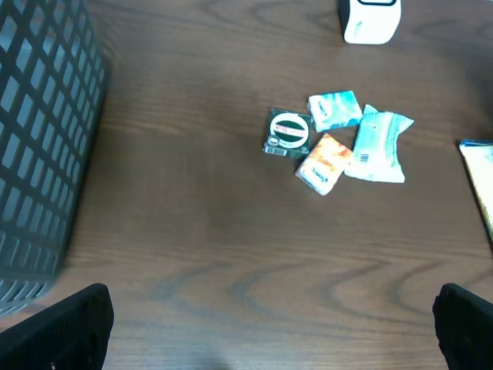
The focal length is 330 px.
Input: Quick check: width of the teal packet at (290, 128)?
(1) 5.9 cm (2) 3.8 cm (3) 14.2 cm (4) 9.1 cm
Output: (1)
